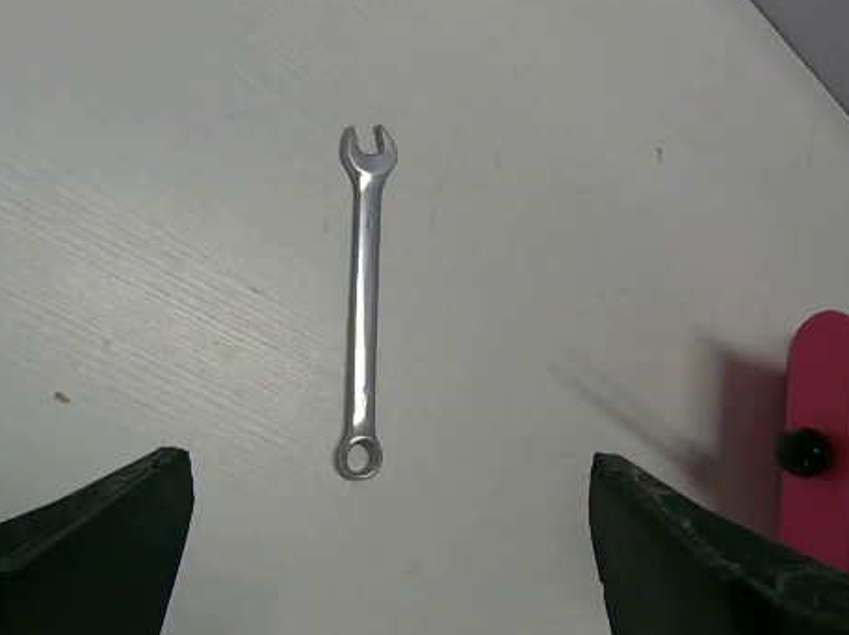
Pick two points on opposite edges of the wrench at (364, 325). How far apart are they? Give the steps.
Real span: about 17.2 cm
Edges: (362, 478), (368, 155)
Span in pixels = sqrt((368 - 362)^2 + (478 - 155)^2) = 323 px
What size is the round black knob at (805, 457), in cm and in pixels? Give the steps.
Real span: about 2.9 cm
Edges: (805, 427), (805, 476)
Span in pixels = 476 - 427 = 49 px
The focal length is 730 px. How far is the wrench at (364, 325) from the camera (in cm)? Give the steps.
Depth = focal length * real span / span in pixels = 730 * 17.2 / 323 = 38.9 cm
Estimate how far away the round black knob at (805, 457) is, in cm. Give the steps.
Depth = focal length * real span / span in pixels = 730 * 2.9 / 49 = 43.2 cm
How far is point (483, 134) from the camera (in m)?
0.432
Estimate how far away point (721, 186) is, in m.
0.533
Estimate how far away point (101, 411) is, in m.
0.326
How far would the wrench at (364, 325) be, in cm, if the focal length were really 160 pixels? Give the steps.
Depth = focal length * real span / span in pixels = 160 * 17.2 / 323 = 8.5 cm
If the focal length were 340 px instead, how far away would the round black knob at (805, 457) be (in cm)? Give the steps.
Depth = focal length * real span / span in pixels = 340 * 2.9 / 49 = 20.1 cm
